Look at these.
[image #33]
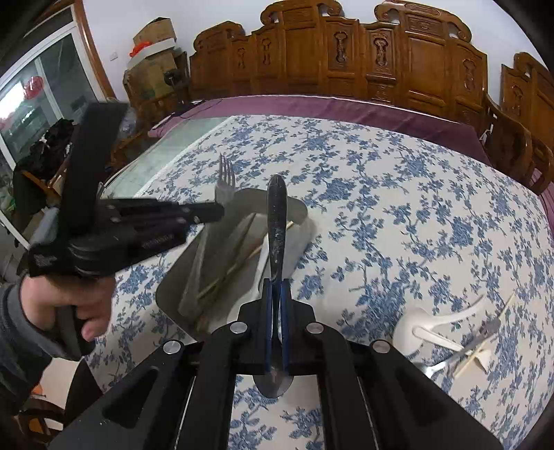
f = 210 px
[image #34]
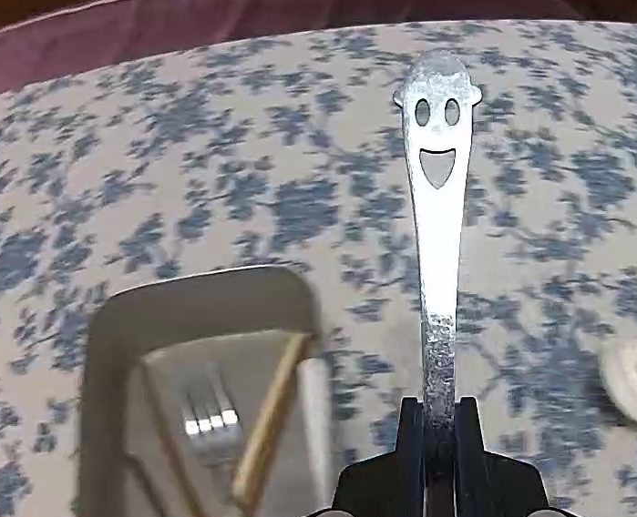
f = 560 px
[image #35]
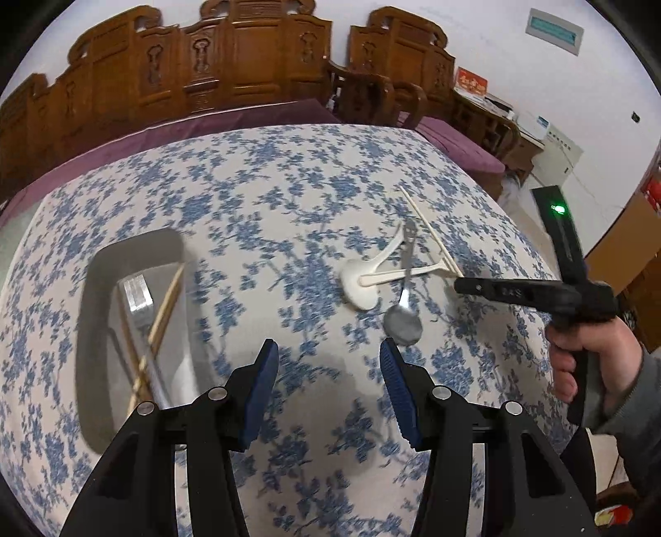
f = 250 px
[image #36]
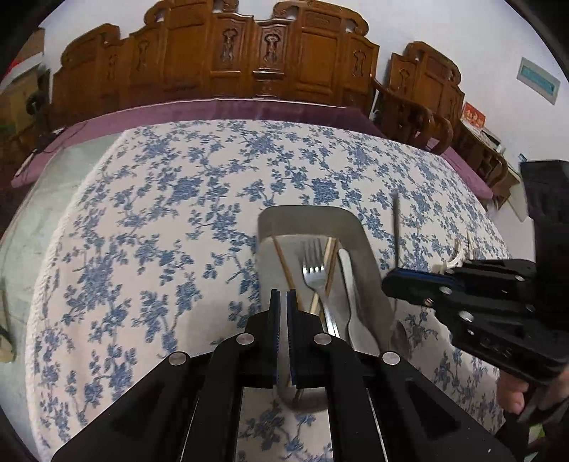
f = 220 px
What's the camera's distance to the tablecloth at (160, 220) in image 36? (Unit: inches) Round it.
11
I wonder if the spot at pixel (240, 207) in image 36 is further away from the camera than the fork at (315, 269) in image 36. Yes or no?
yes
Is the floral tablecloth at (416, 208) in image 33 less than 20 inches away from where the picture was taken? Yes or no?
yes
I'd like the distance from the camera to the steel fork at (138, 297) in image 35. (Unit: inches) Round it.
8
